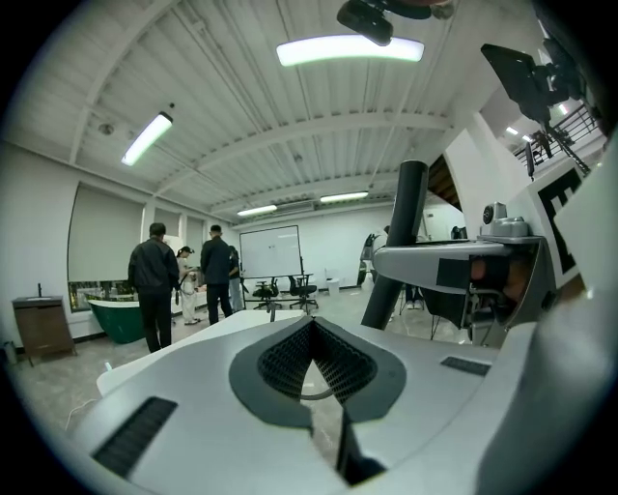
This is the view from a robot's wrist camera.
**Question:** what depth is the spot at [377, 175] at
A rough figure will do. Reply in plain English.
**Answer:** Along the camera's viewing axis, the spot at [377, 175] is 303 centimeters out.

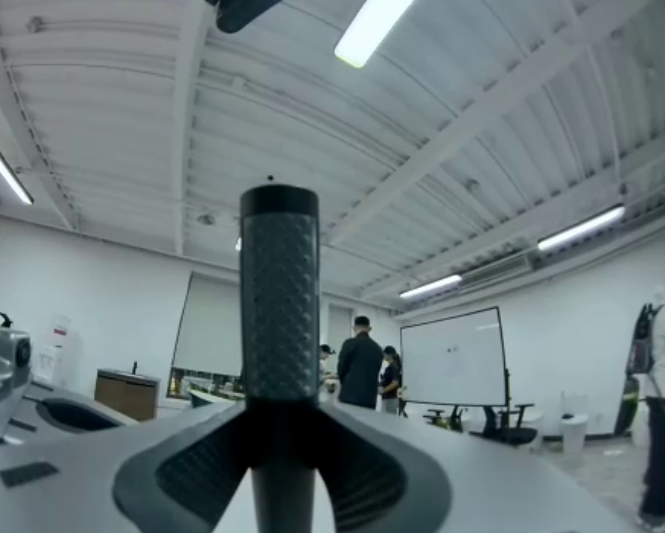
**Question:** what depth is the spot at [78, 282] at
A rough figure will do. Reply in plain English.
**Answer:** Along the camera's viewing axis, the spot at [78, 282] is 211 centimeters out.

